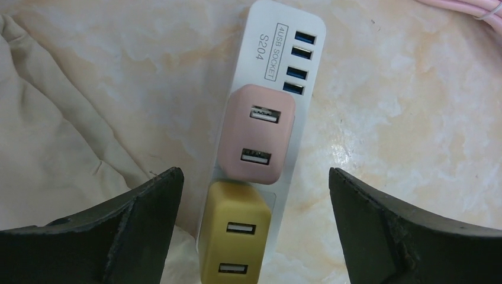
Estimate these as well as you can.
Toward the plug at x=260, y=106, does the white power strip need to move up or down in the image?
down
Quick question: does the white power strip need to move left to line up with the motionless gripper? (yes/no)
yes
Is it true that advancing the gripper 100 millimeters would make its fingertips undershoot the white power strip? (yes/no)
no
